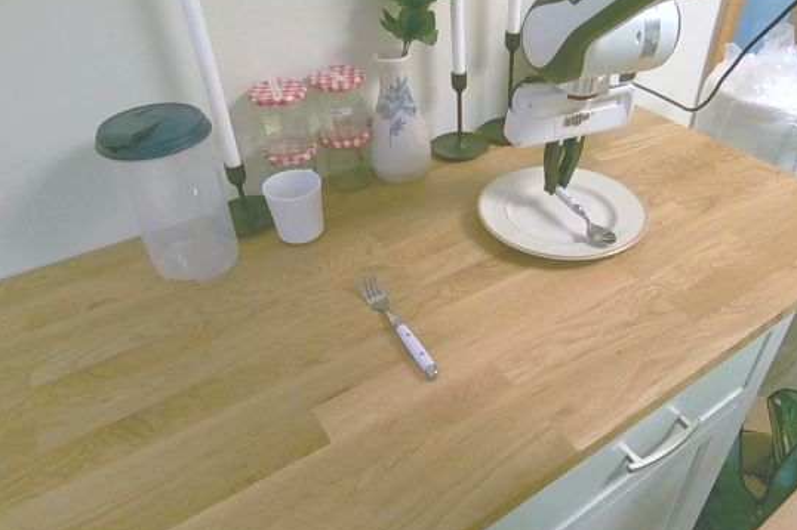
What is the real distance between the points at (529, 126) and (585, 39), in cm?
21.3
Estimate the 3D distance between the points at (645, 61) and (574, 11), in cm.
12.4
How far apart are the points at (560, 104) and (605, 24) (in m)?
0.234
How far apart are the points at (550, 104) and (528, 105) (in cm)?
3.5
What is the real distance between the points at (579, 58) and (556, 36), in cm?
3.4
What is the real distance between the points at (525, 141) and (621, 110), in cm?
16.1
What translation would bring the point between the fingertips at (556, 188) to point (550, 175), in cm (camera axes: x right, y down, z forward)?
-1.3, -1.8, -2.3
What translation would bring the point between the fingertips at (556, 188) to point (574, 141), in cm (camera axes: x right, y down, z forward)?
1.5, -6.4, -5.8
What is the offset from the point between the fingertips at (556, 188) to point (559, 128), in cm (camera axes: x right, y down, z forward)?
-1.3, -7.6, -9.5
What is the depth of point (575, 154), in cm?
86.6
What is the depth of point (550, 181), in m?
0.891
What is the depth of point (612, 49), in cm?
62.5
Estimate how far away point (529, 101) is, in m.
0.763
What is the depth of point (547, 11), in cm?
61.2
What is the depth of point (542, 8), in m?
0.619
